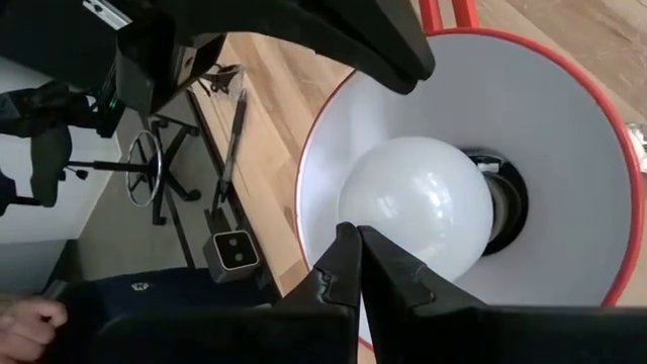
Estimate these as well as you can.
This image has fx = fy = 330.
Prompt: Let me check the distance from the surface at (189, 148) to the white lightbulb at (414, 202).
Response: 2.00 meters.

Prompt: Is distance camera to the white lightbulb at (414, 202) smaller than 0.24 meters? Return a boolean.
Response: True

Prompt: How far is the surface at (189, 148) from me, looking through this camera?
Response: 1.92 meters.

Prompt: So how far is the surface at (123, 178) from the surface at (239, 176)?
Response: 2.54 meters.

Prompt: What is the distance between the camera and the surface at (100, 205)?
Response: 2.77 meters.

